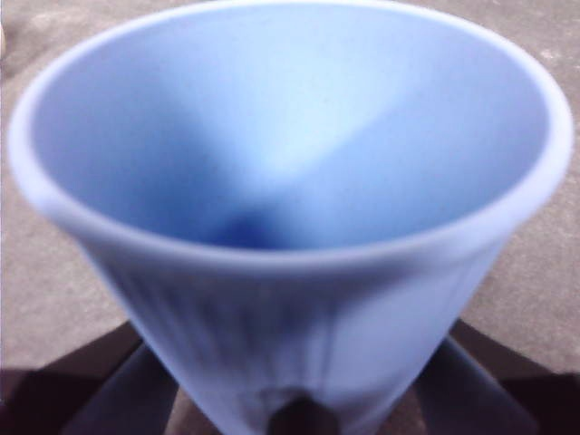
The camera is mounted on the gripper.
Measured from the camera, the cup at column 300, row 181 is 11.7 centimeters away.
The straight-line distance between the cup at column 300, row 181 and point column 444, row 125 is 4.3 centimeters.
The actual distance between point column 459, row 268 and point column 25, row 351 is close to 15.8 centimeters.
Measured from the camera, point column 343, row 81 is 10.0 centimeters away.
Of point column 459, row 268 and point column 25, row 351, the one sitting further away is point column 25, row 351.
